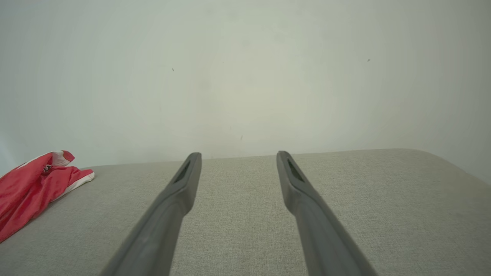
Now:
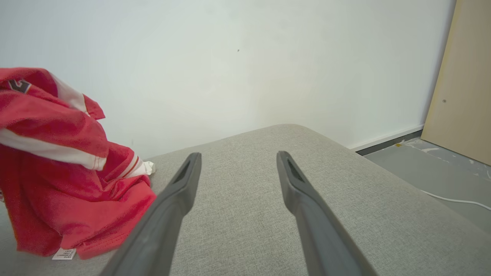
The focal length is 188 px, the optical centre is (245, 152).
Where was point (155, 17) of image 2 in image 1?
[291, 27]
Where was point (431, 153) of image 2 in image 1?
out of view
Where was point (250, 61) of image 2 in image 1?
[380, 73]
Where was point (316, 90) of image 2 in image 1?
[457, 113]
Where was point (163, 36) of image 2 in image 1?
[295, 44]
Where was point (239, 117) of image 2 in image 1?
[351, 130]
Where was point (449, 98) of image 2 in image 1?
out of view
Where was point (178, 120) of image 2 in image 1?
[288, 125]
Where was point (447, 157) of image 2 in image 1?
out of view
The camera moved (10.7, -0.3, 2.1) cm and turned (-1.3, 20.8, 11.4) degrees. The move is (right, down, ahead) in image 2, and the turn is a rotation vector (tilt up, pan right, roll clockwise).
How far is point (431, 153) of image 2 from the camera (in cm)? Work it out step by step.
Match in image 1: out of view, so can't triangulate
Estimated depth ~ 81.5 cm
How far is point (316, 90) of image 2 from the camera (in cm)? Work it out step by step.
Match in image 1: (457, 113)
Lens distortion: too large to triangulate
Estimated depth ~ 68.2 cm
